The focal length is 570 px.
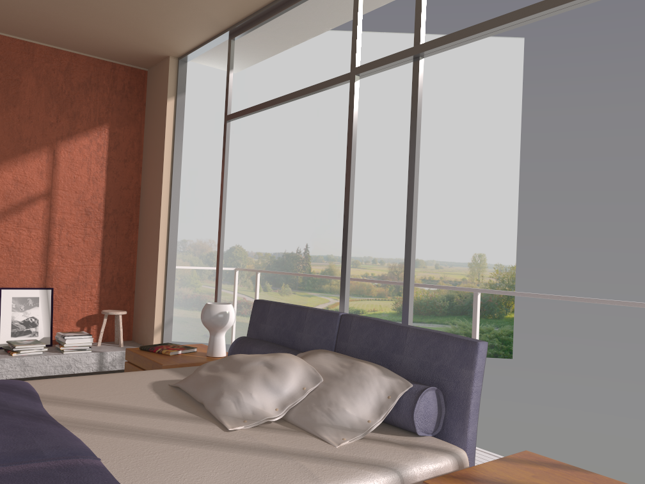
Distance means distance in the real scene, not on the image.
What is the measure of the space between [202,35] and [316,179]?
57.5ft

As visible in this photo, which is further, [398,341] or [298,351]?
[298,351]

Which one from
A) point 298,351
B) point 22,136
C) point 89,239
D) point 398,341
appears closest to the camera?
point 398,341

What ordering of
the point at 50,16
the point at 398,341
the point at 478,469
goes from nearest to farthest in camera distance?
the point at 478,469, the point at 398,341, the point at 50,16

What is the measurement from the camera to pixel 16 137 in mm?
5300

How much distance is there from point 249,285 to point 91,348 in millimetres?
17117

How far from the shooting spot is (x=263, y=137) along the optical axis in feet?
74.3

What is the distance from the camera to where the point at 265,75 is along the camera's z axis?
2273cm

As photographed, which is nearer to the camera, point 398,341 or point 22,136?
point 398,341

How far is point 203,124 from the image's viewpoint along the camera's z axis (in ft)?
74.5

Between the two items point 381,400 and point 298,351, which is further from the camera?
point 298,351

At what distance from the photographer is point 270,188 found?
22.6 meters

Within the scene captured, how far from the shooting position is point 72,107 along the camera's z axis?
5.60m

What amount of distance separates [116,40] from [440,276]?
18557 mm

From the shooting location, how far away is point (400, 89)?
2257cm

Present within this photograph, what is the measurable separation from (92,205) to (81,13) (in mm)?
1875

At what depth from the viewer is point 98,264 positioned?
227 inches

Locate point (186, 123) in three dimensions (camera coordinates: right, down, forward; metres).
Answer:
(-5.45, -4.76, 22.74)

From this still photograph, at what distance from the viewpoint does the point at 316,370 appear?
8.03 feet

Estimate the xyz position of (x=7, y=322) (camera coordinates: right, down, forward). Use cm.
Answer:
(-288, 74, 521)

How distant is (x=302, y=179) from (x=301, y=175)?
0.61ft

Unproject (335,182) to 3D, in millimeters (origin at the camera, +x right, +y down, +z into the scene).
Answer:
(522, -2376, 22525)

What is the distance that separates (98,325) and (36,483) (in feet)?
14.8
